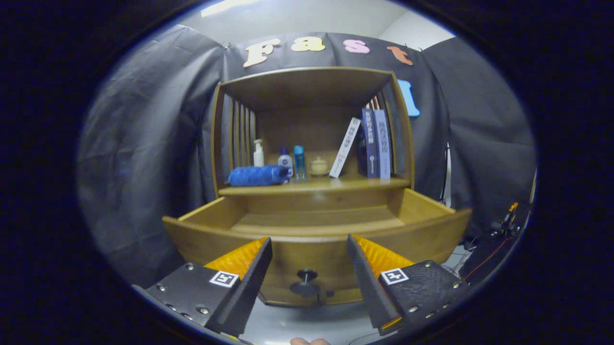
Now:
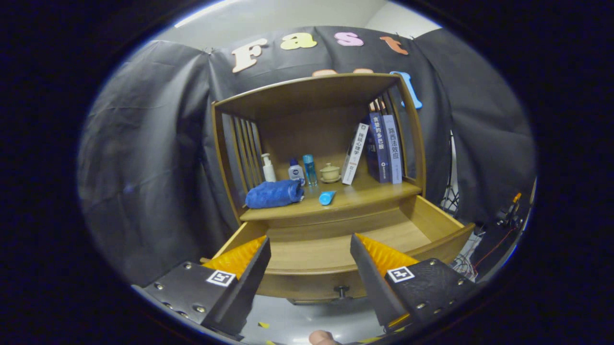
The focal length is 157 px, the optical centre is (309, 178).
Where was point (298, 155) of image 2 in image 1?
[290, 147]
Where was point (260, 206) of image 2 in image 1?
[242, 183]
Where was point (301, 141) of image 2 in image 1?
[295, 135]
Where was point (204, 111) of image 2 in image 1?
[210, 98]
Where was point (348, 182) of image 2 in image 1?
[335, 175]
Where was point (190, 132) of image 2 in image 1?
[192, 115]
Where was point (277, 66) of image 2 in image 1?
[284, 65]
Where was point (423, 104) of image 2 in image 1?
[421, 113]
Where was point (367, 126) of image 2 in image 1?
[359, 121]
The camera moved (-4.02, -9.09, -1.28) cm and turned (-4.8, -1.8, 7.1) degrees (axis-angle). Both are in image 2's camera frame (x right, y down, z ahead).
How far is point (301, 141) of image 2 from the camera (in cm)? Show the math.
Match in image 1: (295, 135)
Lens distortion: too large to triangulate
Depth by eye ~ 71.5 cm
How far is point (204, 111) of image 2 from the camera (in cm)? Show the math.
Match in image 1: (210, 98)
Lens distortion: too large to triangulate
Depth by eye ~ 67.3 cm
